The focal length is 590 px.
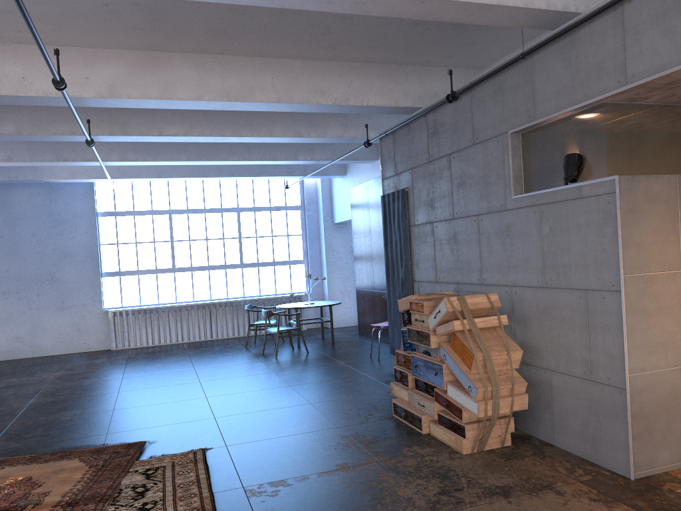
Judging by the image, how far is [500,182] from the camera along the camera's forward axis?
5459 mm

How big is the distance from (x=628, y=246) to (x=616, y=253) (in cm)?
9

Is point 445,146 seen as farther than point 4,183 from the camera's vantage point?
No

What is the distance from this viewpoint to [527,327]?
205 inches

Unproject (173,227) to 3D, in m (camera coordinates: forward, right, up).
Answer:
(13.37, -4.37, 0.93)

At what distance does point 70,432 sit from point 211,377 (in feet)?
8.91

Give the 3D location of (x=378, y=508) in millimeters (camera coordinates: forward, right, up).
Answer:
(3955, 85, -1608)

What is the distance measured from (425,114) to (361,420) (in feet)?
11.5

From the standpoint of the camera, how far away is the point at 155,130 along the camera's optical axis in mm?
7905

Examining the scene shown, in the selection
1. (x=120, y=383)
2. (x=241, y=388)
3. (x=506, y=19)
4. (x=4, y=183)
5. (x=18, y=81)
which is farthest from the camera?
(x=4, y=183)

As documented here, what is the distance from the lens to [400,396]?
6180mm

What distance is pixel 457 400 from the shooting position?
4.98 metres

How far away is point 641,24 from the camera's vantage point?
12.5 ft

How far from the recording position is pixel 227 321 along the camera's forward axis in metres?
13.5

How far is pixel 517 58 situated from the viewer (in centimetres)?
492

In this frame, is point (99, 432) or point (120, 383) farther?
point (120, 383)

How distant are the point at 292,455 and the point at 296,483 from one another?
25.8 inches

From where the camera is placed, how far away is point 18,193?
12.2 m

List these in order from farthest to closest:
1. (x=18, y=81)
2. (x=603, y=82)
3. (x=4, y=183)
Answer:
1. (x=4, y=183)
2. (x=18, y=81)
3. (x=603, y=82)

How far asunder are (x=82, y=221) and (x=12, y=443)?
7.56m

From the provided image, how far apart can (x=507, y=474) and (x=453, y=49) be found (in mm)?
4631

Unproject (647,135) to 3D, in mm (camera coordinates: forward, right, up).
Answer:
(4454, 2131, 1005)

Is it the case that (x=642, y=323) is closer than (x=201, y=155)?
Yes
